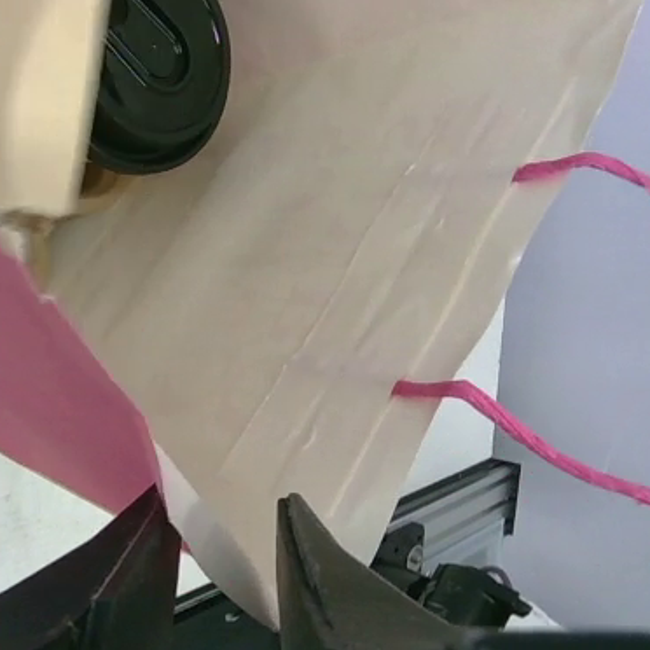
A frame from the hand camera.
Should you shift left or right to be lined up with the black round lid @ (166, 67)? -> Left.
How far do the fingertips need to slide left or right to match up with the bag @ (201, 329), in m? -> 0.013 m left.
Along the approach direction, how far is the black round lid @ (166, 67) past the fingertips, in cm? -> 18.9 cm.
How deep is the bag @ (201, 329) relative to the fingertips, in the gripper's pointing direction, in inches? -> 3.7 in.
